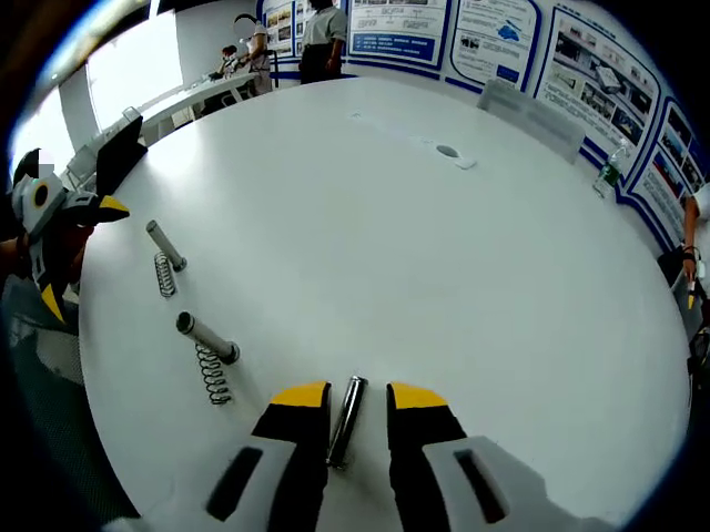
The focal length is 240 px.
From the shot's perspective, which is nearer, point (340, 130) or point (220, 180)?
point (220, 180)

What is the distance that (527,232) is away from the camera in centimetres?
22.7

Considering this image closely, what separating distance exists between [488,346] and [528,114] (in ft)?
2.836

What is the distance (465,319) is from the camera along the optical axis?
0.531 feet

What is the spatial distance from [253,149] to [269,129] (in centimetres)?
9.0

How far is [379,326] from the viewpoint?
157mm

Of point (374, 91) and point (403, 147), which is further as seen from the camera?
point (374, 91)

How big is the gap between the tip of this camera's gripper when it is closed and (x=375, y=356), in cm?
2.2

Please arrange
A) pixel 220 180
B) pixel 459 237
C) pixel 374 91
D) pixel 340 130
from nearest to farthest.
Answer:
pixel 459 237, pixel 220 180, pixel 340 130, pixel 374 91

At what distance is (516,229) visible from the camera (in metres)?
0.226

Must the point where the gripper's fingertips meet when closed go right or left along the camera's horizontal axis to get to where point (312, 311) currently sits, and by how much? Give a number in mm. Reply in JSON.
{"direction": "left", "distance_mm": 37}

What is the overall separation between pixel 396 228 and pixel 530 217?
0.201 metres

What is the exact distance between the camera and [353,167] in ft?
0.881

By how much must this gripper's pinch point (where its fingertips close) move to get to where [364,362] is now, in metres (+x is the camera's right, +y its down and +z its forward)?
(-0.001, -0.005, 0.017)

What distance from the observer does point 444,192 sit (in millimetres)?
252

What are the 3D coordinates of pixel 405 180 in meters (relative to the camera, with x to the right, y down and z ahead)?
(0.055, -0.112, 0.260)

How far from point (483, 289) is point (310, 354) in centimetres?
14.6

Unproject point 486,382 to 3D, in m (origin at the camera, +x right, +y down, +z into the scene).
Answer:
(0.089, 0.076, 0.134)

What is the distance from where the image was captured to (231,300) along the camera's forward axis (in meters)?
0.161

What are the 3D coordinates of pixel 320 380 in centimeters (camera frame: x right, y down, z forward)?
(-2.4, 6.7, 13.4)

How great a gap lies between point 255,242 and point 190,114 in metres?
4.455

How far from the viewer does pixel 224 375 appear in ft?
0.424

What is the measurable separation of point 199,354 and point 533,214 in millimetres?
399

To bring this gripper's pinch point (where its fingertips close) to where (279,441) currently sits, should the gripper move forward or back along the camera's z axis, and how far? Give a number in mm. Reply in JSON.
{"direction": "back", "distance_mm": 66}

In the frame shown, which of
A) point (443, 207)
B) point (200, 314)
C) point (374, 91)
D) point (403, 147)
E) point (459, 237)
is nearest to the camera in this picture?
point (200, 314)

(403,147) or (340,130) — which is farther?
(340,130)

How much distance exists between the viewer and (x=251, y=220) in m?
0.211
